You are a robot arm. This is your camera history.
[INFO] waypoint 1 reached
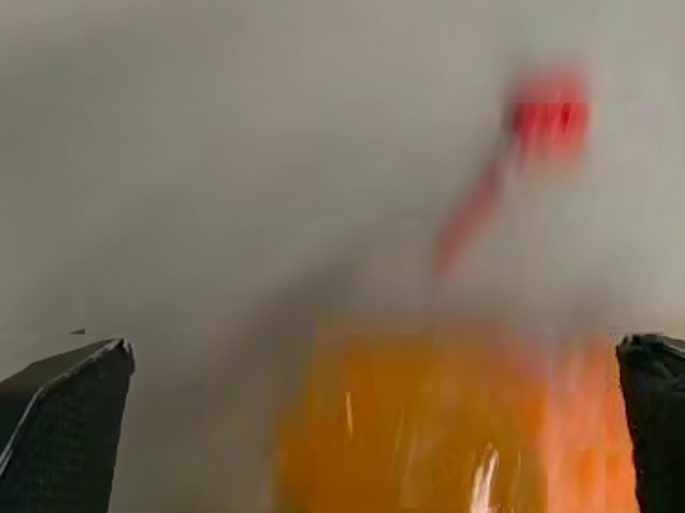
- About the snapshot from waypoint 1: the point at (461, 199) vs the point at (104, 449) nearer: The point at (104, 449).
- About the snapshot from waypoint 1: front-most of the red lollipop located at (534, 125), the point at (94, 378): The point at (94, 378).
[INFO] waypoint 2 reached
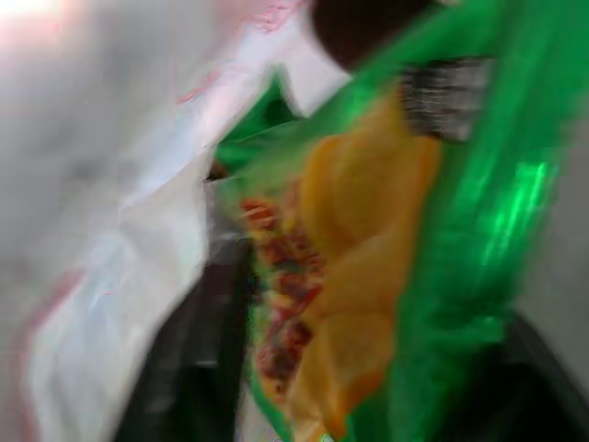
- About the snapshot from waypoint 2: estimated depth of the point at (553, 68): 6cm.
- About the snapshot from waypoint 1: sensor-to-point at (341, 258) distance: 18cm.
